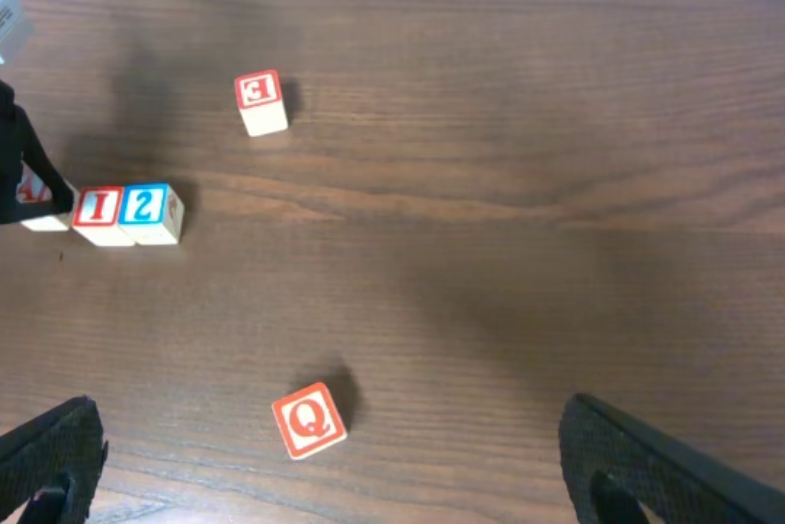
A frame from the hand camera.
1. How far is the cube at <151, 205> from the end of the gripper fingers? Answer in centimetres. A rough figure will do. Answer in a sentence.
Measured at the fingertips, my distance to the cube at <151, 205> is 24 centimeters.
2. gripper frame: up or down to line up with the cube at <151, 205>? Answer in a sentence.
To aim directly at the cube at <151, 205>, the end effector must shift, in its own frame, down.
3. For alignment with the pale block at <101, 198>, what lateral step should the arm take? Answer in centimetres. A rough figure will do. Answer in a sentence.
I need to move sideways to line up with the pale block at <101, 198>, and the move is 15 centimeters left.
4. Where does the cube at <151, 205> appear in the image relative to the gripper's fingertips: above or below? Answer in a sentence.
In the image, the cube at <151, 205> is above the gripper's fingertips.
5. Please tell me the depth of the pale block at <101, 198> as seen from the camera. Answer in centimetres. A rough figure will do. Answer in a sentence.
The pale block at <101, 198> has a depth from the camera of 30 centimeters.
